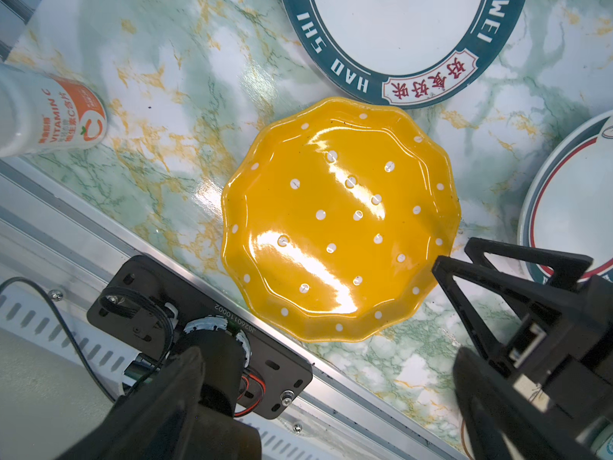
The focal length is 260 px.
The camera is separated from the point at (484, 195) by 0.234 m.
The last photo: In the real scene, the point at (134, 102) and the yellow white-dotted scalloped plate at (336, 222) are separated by 0.177 m, point to point.
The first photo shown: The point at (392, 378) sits 0.296 m from the camera.
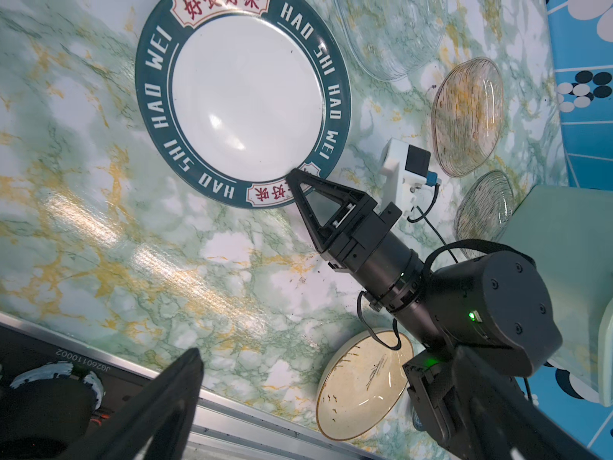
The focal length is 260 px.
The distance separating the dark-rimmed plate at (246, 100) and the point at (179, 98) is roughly 0.055 m.
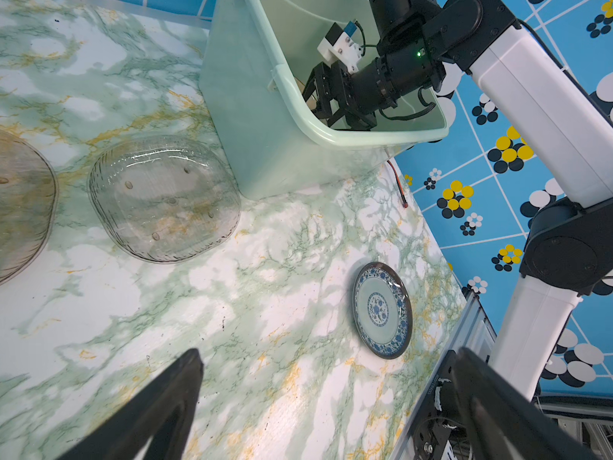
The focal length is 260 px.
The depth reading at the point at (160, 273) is 0.299 m.
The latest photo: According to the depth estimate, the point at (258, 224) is 0.388 m from the camera.
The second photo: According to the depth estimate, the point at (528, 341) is 0.158 m from the camera.
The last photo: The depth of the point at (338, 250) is 0.468 m.
